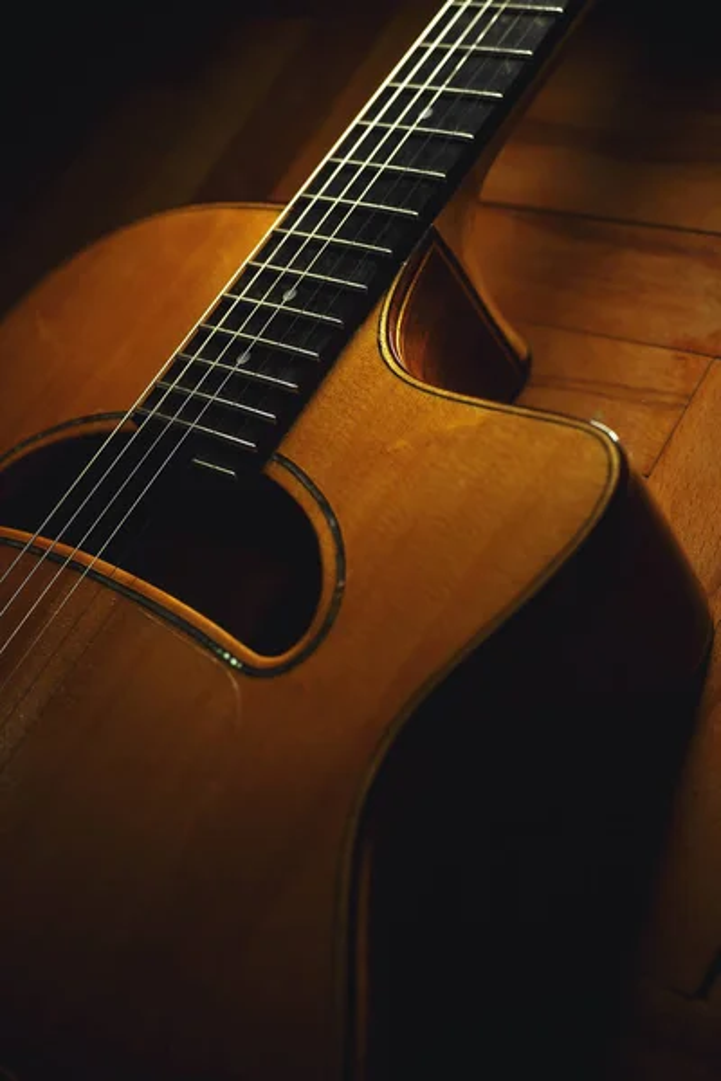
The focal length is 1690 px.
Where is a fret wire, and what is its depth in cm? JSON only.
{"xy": [197, 427], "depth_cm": 74.0}
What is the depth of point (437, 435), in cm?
69.3
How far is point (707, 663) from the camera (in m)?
0.754
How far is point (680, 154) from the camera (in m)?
0.945
